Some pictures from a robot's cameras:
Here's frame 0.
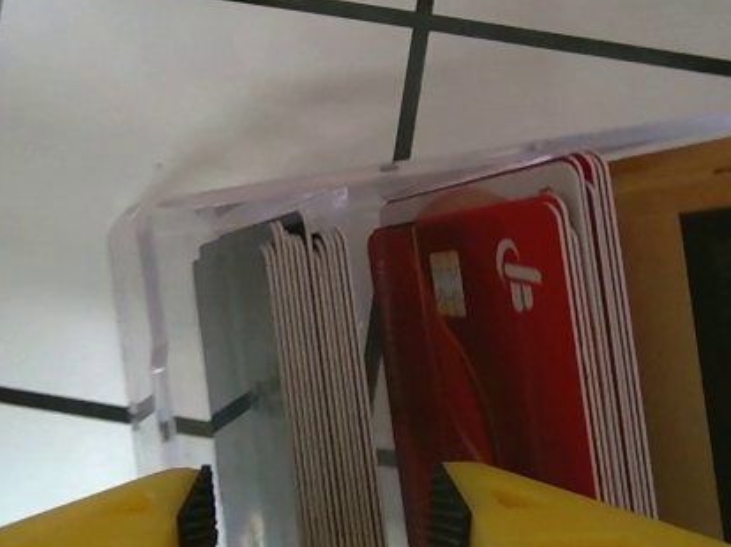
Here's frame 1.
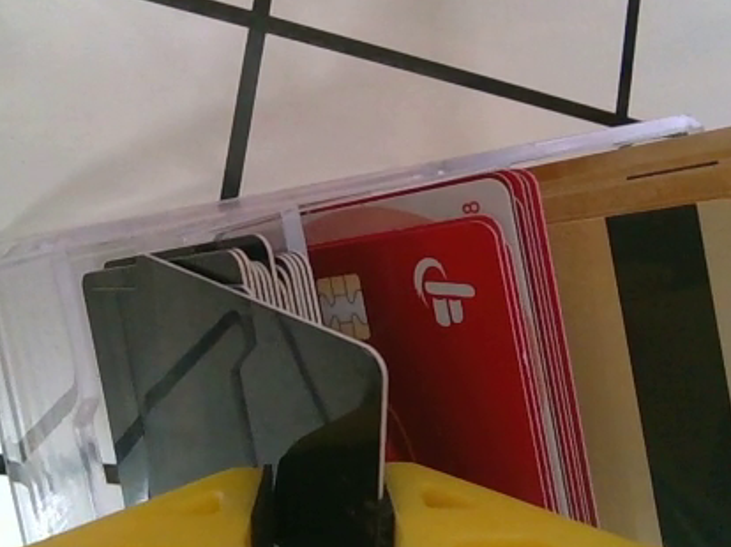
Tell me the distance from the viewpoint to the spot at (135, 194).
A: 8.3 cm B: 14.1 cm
B
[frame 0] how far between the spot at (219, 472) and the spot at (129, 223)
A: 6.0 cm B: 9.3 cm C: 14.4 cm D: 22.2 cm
A
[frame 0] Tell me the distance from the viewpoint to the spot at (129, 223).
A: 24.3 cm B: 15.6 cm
B
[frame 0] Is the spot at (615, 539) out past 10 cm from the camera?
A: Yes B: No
B
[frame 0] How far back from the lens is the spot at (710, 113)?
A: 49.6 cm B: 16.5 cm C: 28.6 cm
B
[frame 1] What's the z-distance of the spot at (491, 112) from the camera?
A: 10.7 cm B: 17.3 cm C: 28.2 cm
B
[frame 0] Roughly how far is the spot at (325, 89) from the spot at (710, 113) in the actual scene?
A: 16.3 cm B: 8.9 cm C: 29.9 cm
B
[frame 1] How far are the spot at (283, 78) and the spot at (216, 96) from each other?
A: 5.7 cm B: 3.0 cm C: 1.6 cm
C
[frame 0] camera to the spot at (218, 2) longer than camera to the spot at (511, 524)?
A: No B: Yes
B
